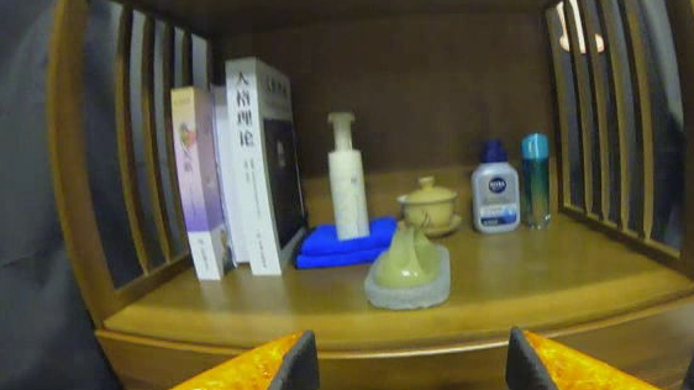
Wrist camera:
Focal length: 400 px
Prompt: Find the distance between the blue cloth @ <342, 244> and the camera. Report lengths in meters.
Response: Close to 0.453 m.

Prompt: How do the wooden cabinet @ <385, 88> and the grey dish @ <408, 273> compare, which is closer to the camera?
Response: The grey dish sits closer.

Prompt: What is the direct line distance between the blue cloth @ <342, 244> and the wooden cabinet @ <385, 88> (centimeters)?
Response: Just about 28.0 cm.

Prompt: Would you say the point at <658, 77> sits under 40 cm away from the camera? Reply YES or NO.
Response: NO

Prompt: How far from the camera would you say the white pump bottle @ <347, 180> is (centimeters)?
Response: 50.0 cm or so.

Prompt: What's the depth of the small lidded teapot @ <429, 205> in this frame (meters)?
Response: Roughly 0.500 m from the viewpoint.

